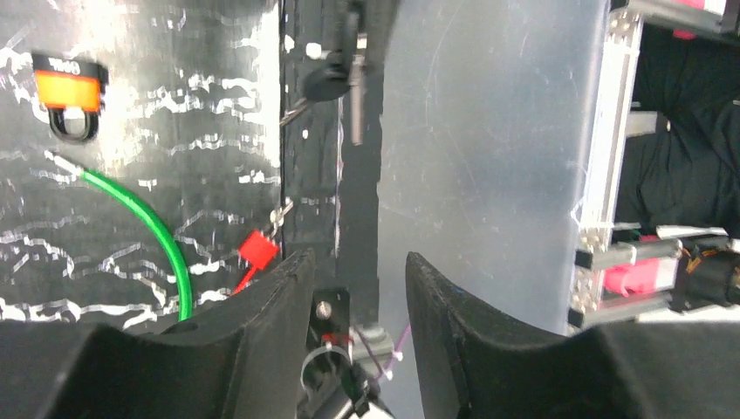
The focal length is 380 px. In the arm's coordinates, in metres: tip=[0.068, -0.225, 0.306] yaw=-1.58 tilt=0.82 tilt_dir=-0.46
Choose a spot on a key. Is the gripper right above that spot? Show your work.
Key: at (339, 77)
Spot straight below the gripper: (247, 191)
Gap right in the image ≈ -0.005 m, ignoring height (the point only appears right of the landing spot because of the viewpoint)
Gap up in the image ≈ 0.069 m
Image right, in the arm's axes = (cos(yaw), sin(yaw)) = (cos(-1.58), sin(-1.58)) = (-0.009, -1.000)
Image up, in the arm's axes = (-sin(yaw), cos(yaw)) = (1.000, -0.009)
Move = gap right * image right + gap up * image up = -0.005 * (-0.009, -1.000) + 0.069 * (1.000, -0.009) = (0.069, 0.004) m
Target = tip + move = (0.068, -0.225) + (0.069, 0.004) = (0.137, -0.221) m
Length of the move = sqrt(0.069^2 + 0.004^2) = 0.069 m
Lined up (within 0.02 m)? 0.069 >= 0.02, so no
